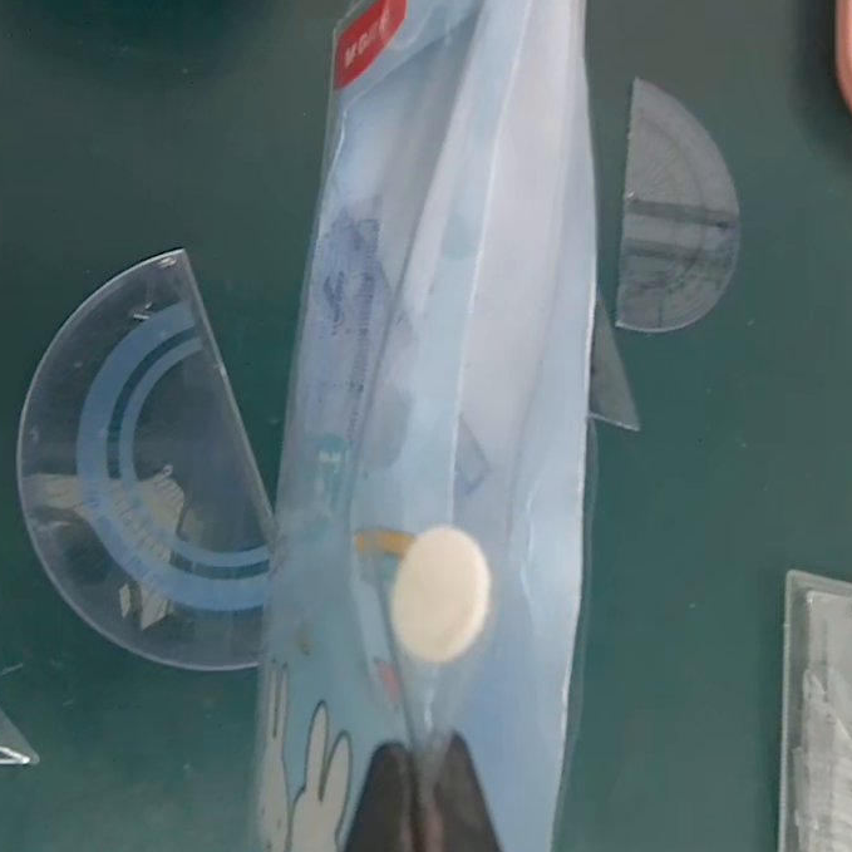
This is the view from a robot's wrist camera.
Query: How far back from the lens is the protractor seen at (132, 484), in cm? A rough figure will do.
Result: Close to 22 centimetres.
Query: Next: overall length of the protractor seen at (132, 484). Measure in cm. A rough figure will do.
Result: 9 centimetres, roughly.
